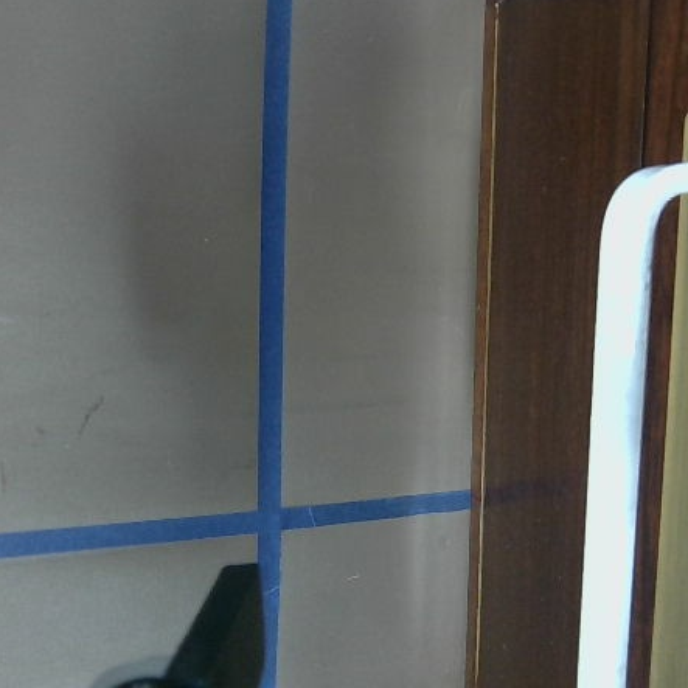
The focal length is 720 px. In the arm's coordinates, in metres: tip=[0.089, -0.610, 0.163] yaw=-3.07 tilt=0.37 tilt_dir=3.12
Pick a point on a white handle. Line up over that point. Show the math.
White handle: at (635, 207)
Going straight down, the gripper lands at: (312, 401)
Offset right in the image: about 0.046 m
Offset up in the image: about 0.082 m
Image right, in the arm's axes = (cos(yaw), sin(yaw)) = (cos(-3.07), sin(-3.07)) = (-0.997, -0.072)
Image up, in the arm's axes = (-sin(yaw), cos(yaw)) = (0.072, -0.997)
Move = offset right * image right + offset up * image up = 0.046 * (-0.997, -0.072) + 0.082 * (0.072, -0.997) = (-0.040, -0.085) m
Target = tip + move = (0.089, -0.610) + (-0.040, -0.085) = (0.049, -0.695) m
Distance to move = sqrt((-0.040)^2 + (-0.085)^2) = 0.094 m
Lined up before the move (within 0.02 m)? 0.094 >= 0.02, so no
